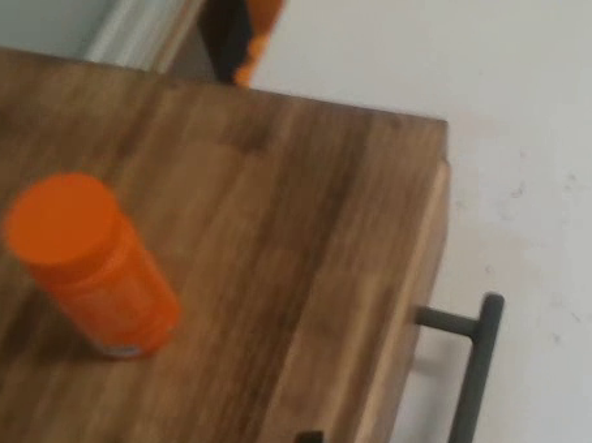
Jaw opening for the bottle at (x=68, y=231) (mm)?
49 mm wide.
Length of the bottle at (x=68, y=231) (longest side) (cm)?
About 11.2 cm.
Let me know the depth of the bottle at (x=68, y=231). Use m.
It's roughly 0.371 m from the lens.
